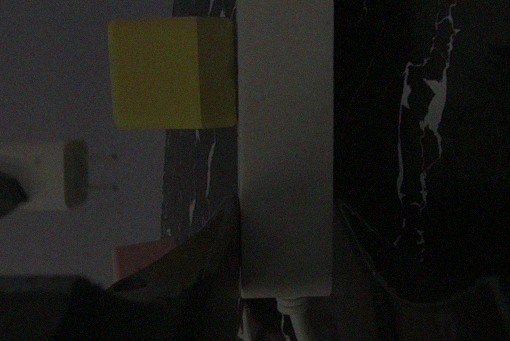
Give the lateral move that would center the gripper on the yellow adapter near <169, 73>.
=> 4 cm left
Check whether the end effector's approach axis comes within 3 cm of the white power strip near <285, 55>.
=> No
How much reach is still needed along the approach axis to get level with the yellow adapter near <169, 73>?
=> Approx. 4 cm
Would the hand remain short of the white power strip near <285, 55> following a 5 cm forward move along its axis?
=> No
